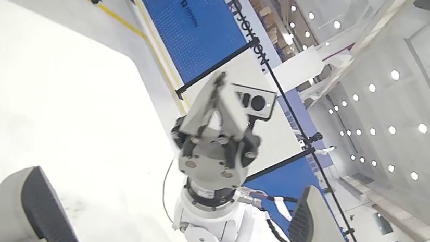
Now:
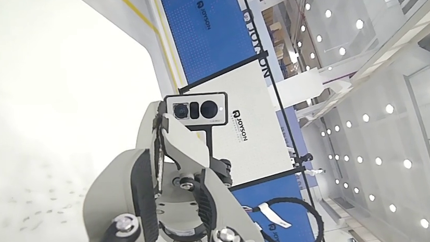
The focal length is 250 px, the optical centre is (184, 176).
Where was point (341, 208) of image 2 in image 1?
[361, 184]
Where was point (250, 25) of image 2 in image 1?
[237, 16]
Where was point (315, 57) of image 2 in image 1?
[310, 35]
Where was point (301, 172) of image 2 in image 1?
[311, 154]
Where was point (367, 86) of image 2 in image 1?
[369, 55]
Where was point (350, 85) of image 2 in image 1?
[350, 58]
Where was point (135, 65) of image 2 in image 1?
[119, 76]
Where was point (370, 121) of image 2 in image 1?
[377, 90]
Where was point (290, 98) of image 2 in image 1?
[290, 81]
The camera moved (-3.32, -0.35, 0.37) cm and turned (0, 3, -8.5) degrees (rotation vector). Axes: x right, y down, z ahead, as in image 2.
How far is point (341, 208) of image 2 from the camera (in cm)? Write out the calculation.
Match in image 1: (361, 184)
Lens distortion: too large to triangulate
Depth by eye ~ 679.0 cm
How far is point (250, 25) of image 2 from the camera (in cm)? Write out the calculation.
Match in image 1: (237, 16)
Lens distortion: small
Corrected for the turn = (237, 16) rotated by (0, -3, 8.5) degrees = (246, 26)
Disparity in x = 246 - 250 = -4 px, too small to triangulate
Depth by eye ~ 277.3 cm
